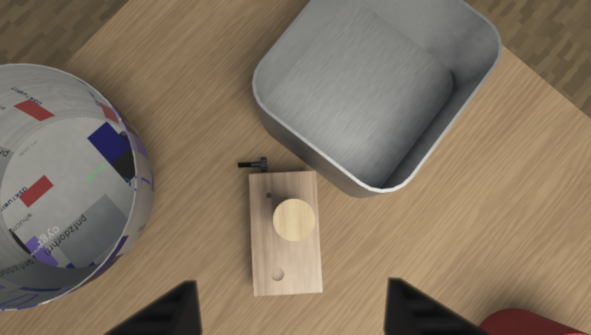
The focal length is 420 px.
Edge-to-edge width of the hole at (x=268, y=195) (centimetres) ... 0.5 centimeters
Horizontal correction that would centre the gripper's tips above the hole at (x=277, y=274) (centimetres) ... 3.0 centimeters
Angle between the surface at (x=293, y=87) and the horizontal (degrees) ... 0°
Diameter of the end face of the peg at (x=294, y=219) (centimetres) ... 3.1 centimeters
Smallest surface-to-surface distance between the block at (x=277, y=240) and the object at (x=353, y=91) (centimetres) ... 0.5 centimeters
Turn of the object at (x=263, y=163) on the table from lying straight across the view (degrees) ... 2°
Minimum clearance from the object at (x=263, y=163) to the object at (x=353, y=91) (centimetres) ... 2.0 centimeters
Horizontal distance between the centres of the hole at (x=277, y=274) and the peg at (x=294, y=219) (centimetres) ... 5.0 centimeters
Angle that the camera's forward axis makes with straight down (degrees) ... 7°
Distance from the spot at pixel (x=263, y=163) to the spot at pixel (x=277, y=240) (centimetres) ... 8.0 centimeters
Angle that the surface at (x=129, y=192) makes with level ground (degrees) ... 0°
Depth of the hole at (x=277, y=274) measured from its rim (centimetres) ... 0.4 centimeters
